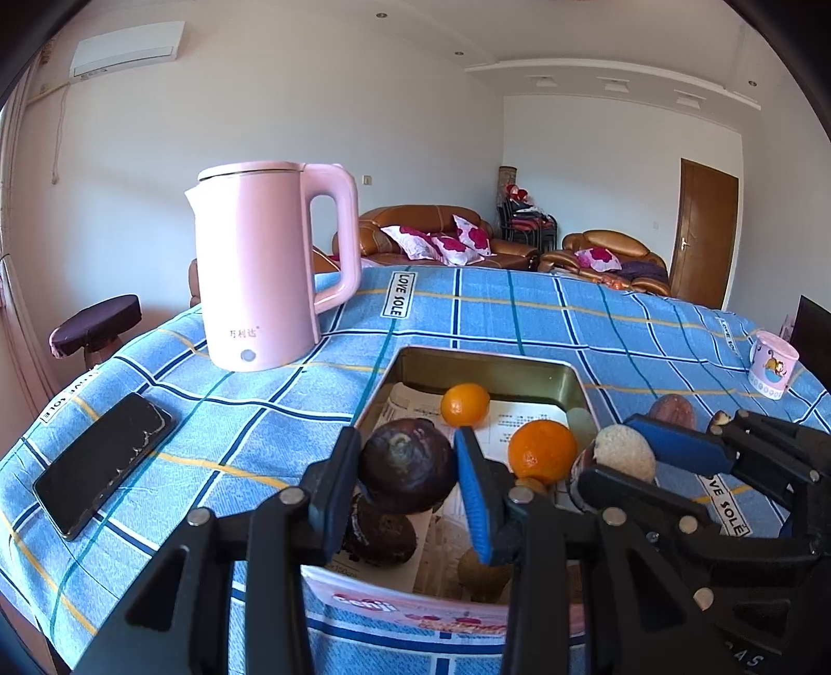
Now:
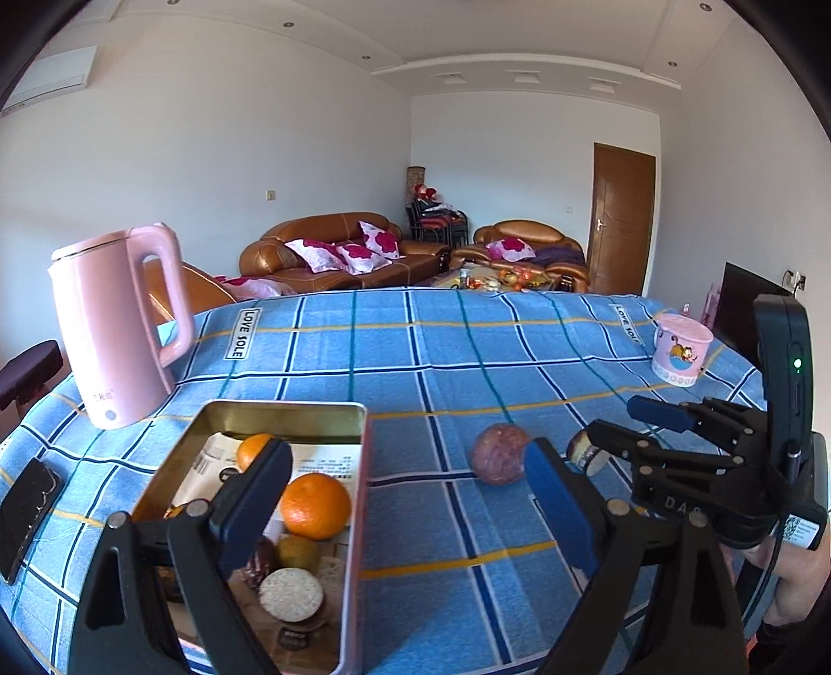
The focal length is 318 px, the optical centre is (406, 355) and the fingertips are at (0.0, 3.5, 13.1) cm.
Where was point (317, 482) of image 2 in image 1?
[554, 427]
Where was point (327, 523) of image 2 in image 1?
[560, 467]
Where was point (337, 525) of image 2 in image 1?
[566, 471]
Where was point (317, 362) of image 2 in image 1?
[484, 330]
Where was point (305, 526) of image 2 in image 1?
[539, 469]
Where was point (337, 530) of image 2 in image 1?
[562, 476]
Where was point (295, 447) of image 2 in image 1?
[492, 403]
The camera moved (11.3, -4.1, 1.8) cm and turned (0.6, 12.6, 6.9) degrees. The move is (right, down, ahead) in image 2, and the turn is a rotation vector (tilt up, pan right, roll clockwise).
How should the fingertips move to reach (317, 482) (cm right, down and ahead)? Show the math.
In image 1: (554, 427)
Lens distortion: too large to triangulate
Estimated depth ≈ 18.2 cm
Right of the camera ≈ -5.6 cm
Down from the camera ≈ 8.0 cm
Offset = (right, down, depth) - fingertips = (-5.6, 8.0, 18.2) - (0.0, 3.5, 13.1) = (-5.6, 4.5, 5.1) cm
Between the fingers? no
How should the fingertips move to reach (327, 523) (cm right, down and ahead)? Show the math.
In image 1: (560, 467)
Lens distortion: too large to triangulate
Estimated depth ≈ 16.7 cm
Right of the camera ≈ -4.7 cm
Down from the camera ≈ 10.1 cm
Offset = (right, down, depth) - fingertips = (-4.7, 10.1, 16.7) - (0.0, 3.5, 13.1) = (-4.7, 6.6, 3.6) cm
Between the fingers? no
